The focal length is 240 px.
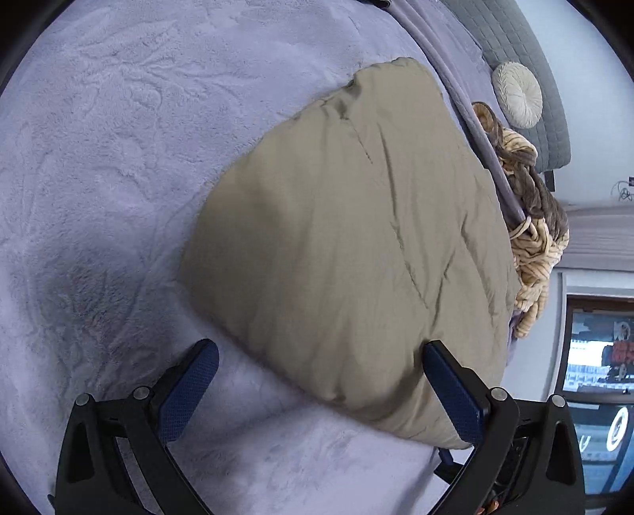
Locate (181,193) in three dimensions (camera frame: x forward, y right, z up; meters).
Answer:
(0.078, -0.051, 0.029)

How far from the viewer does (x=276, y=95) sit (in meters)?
0.095

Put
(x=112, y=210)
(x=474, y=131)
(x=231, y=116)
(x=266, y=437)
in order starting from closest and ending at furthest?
(x=112, y=210) → (x=231, y=116) → (x=266, y=437) → (x=474, y=131)

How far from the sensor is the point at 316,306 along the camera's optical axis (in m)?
0.087

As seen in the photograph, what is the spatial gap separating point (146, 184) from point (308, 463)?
18.2cm

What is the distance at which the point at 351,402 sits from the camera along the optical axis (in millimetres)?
104

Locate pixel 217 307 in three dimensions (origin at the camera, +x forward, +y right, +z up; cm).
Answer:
(8.6, -3.8, -1.4)

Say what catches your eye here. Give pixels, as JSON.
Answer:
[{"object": "purple blanket", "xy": [79, 285]}]

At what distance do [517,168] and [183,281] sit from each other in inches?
24.35

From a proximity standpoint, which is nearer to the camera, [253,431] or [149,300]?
[149,300]

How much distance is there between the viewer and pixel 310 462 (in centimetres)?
13.0

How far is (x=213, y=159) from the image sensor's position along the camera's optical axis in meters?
0.083

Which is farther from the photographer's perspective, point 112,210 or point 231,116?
point 231,116

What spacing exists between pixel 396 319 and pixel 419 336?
0.024 metres

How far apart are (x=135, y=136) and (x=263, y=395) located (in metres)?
0.127

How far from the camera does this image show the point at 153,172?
7.0 centimetres

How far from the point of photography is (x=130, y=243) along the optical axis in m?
0.068

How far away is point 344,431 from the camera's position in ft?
0.487
